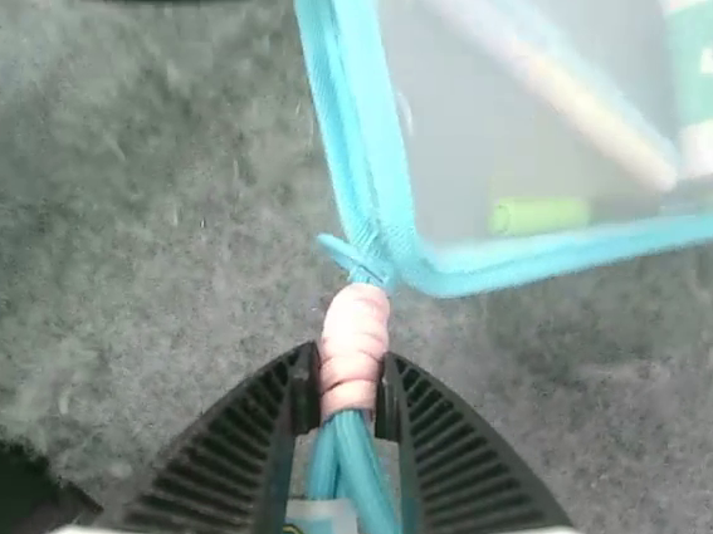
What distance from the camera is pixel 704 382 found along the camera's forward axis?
26.9 centimetres

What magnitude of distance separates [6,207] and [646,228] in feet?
0.943

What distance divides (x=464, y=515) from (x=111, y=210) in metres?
0.218

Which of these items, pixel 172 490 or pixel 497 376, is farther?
pixel 497 376

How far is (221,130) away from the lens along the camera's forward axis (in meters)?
0.253

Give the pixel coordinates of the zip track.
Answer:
(347, 138)

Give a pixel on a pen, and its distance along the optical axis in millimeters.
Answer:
[587, 113], 261 millimeters

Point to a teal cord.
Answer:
(347, 476)

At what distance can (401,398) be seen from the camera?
0.115 meters

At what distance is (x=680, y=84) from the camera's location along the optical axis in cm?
26.3

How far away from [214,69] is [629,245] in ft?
0.673

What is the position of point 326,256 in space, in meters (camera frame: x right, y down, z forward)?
(-0.014, -0.005, 0.258)

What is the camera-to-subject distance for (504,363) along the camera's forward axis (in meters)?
0.264

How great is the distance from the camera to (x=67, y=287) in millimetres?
254

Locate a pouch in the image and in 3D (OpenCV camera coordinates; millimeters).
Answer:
(537, 126), at (81, -63, 253)

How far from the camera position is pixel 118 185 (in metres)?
0.253

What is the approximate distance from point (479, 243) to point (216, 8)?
0.153 meters

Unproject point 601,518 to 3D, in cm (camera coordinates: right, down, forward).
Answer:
(11.9, 12.2, 26.9)

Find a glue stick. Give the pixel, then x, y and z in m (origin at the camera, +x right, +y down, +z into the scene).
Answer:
[701, 89], at (0.163, -0.084, 0.263)

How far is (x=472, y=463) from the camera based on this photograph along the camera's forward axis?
94 mm

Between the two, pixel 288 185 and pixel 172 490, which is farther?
pixel 288 185
